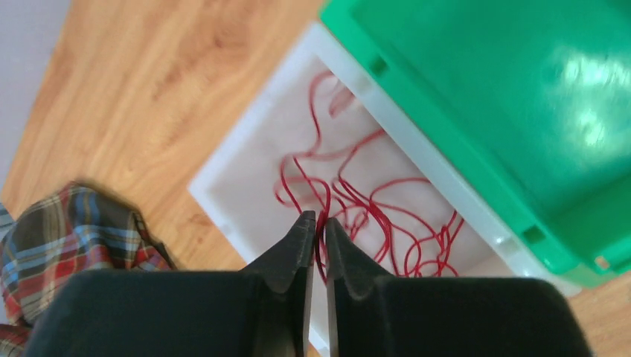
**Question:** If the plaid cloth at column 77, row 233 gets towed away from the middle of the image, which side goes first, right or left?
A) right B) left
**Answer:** B

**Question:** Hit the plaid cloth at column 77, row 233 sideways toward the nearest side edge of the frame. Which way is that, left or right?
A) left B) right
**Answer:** A

